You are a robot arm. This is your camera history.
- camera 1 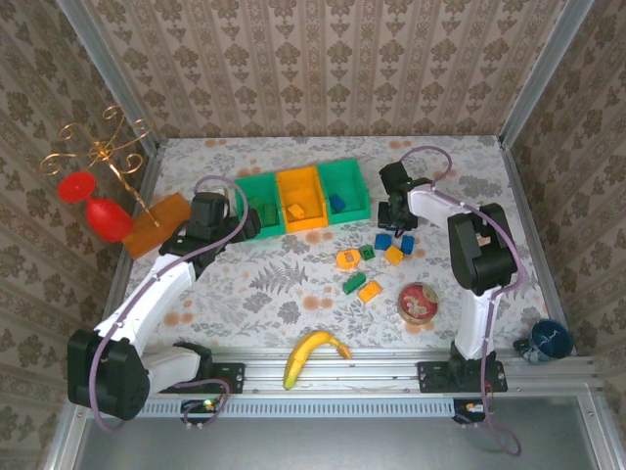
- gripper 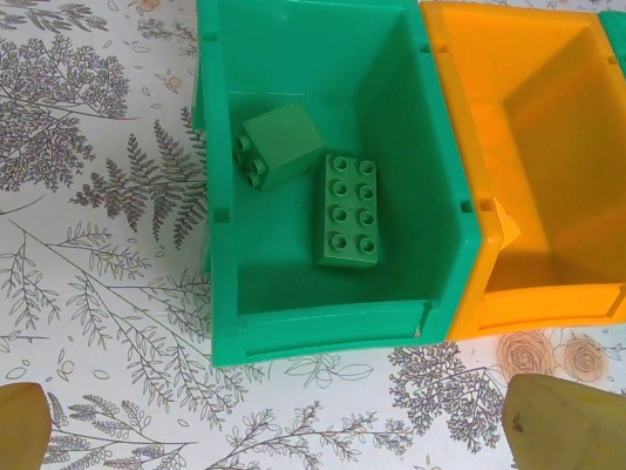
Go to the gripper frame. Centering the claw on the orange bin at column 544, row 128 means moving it 19cm to the right and 0cm up.
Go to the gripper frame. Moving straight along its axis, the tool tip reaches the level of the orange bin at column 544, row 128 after 24cm.
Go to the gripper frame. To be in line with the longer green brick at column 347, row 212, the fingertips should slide 4cm to the right.
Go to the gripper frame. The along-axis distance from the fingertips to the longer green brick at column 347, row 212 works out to 17cm.
